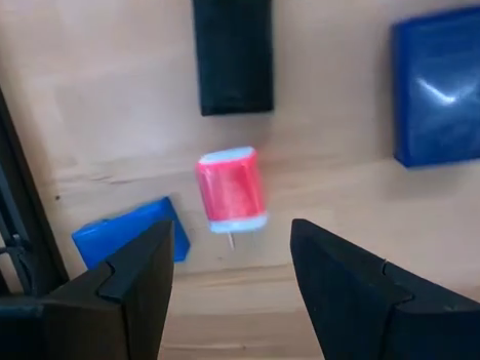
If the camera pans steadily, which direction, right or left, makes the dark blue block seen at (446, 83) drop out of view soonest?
left
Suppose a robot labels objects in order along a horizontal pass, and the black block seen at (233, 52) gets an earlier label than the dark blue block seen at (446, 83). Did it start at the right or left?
left
